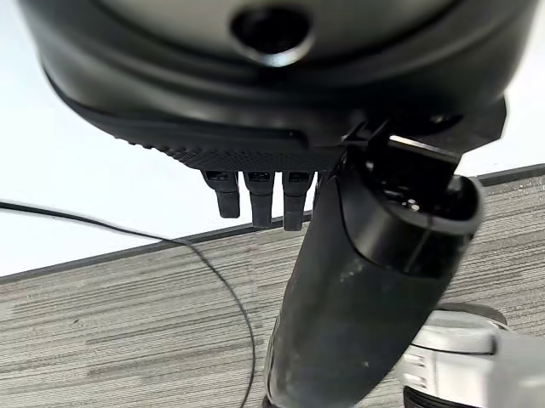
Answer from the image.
(1) how far between the spot at column 503, row 382 and the spot at column 277, row 51
[mm]
Solution: 248
(2) From the spot at column 396, row 302, how far is the spot at column 174, row 111? [mm]
Solution: 71
(3) Give me the depth of the spot at column 95, row 19. [mm]
Solution: 43
(4) Distance of the spot at column 396, row 302 from the lens? [mm]
Solution: 67
(5) What distance separates the spot at column 318, row 235 from the camera? [mm]
Solution: 73
(6) Tell me whether the spot at column 503, row 382 is closer to the camera than the spot at column 174, row 111.
Solution: no
